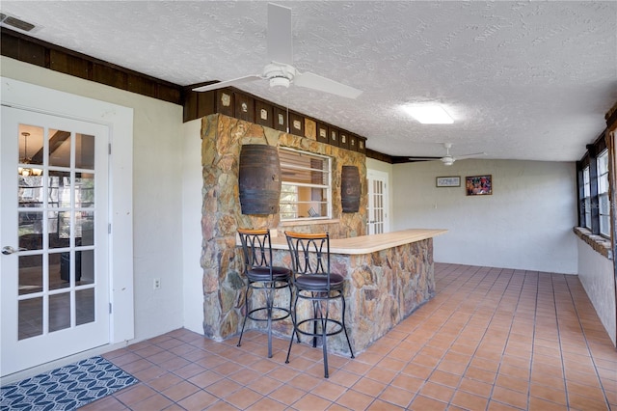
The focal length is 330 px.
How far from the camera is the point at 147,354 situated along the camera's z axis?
2.85m

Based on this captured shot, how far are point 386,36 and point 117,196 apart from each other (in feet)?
8.38

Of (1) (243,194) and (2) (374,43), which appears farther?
(1) (243,194)

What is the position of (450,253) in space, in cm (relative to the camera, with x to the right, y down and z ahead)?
(313, 105, 730)

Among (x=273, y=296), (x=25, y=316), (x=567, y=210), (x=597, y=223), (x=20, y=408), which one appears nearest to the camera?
(x=20, y=408)

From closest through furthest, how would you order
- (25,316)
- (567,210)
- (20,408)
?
(20,408), (25,316), (567,210)

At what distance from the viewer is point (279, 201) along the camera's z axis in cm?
366

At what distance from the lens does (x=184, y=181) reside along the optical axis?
3.47 metres

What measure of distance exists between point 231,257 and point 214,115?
4.58ft

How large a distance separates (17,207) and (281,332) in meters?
2.39

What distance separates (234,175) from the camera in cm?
335

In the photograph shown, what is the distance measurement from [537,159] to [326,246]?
5338 mm

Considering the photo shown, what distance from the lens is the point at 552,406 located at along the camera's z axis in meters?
2.04

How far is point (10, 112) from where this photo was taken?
2.39m

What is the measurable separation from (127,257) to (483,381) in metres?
3.06

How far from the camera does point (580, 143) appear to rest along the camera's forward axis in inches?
174

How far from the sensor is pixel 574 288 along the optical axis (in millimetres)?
4961

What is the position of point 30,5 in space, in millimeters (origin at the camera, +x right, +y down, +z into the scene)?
(-1628, -1171, 1939)

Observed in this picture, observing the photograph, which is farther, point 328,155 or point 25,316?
point 328,155

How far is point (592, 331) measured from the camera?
326 centimetres

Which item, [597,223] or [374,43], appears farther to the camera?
[597,223]

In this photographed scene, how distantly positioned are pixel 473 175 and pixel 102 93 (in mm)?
6698

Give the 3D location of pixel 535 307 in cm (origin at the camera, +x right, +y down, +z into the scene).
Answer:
(280, 125, 408)
